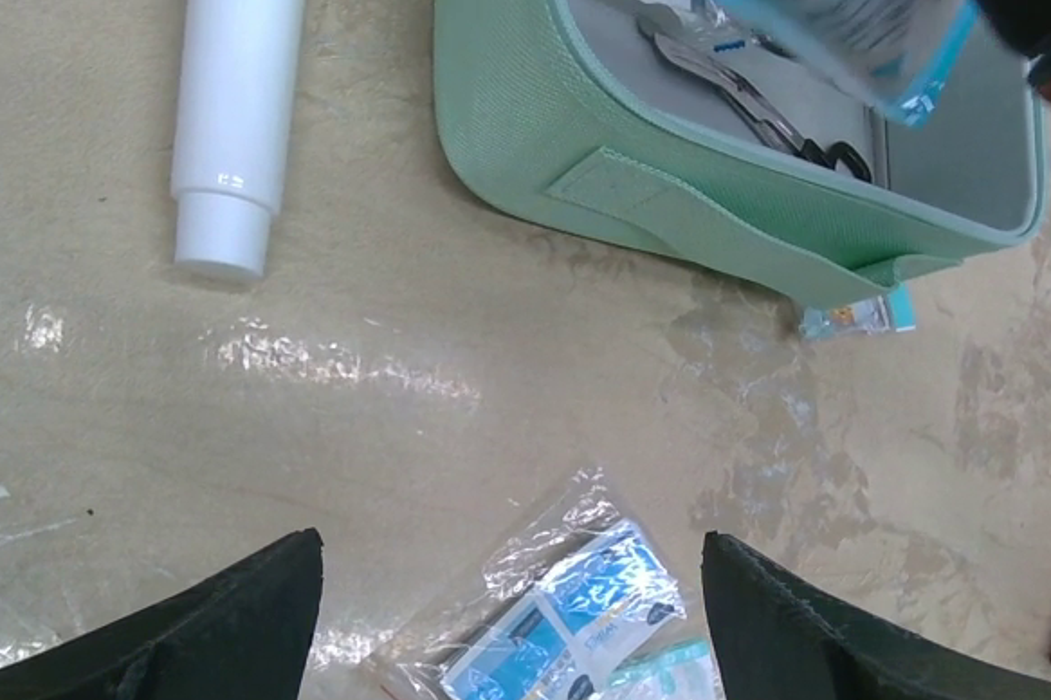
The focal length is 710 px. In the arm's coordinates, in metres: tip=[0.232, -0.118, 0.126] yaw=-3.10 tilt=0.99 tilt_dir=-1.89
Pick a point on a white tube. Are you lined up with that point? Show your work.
White tube: at (242, 35)
Where the gripper would land if lowered vertically: (366, 515)
Offset right in the image ~ -0.049 m
Offset up in the image ~ 0.143 m
Image right, in the arm's axes = (cos(yaw), sin(yaw)) = (cos(-3.10), sin(-3.10)) = (-0.999, -0.042)
Image up, in the arm's axes = (-sin(yaw), cos(yaw)) = (0.042, -0.999)
Move = offset right * image right + offset up * image up = -0.049 * (-0.999, -0.042) + 0.143 * (0.042, -0.999) = (0.055, -0.141) m
Goal = tip + move = (0.232, -0.118) + (0.055, -0.141) = (0.287, -0.259) m
Length of the move = sqrt(0.055**2 + (-0.141)**2) = 0.151 m
Lined up (within 0.02 m)? 0.151 >= 0.02, so no
